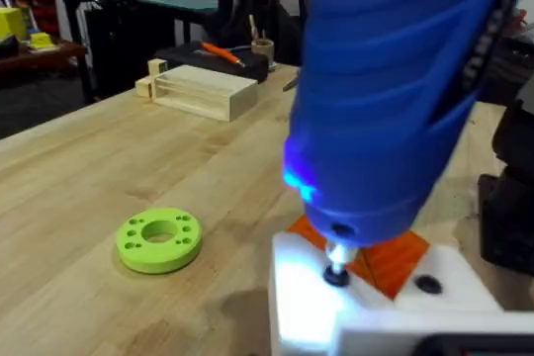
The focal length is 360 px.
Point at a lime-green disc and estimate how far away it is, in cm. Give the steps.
Position in the image: (152, 255)
Edges: (116, 241), (200, 241)
Size in the image = 200 - 116 = 84 px
Real size ~ 8.6 cm
Depth = focal length * real size / size in the image = 360 * 8.6 / 84 = 36.9 cm
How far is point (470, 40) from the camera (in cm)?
8.7
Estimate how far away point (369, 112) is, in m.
0.096
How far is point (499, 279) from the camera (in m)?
0.384
